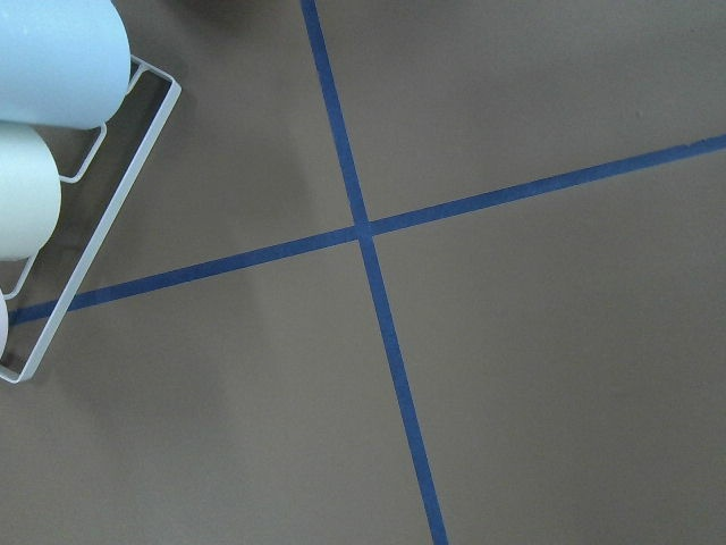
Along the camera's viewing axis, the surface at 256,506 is 35.9 centimetres out.
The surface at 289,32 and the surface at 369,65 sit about 5.9 centimetres from each other.
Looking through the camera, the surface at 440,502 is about 36.2 centimetres away.
